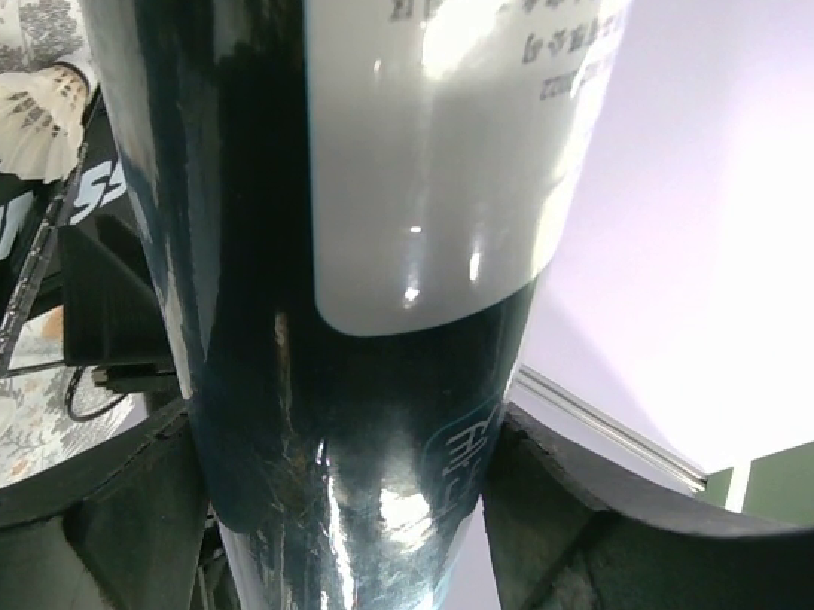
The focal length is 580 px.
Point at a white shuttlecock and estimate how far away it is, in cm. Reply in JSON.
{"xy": [20, 118], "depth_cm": 35.9}
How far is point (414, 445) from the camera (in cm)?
9.3
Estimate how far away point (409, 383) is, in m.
0.084
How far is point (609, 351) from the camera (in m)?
0.933
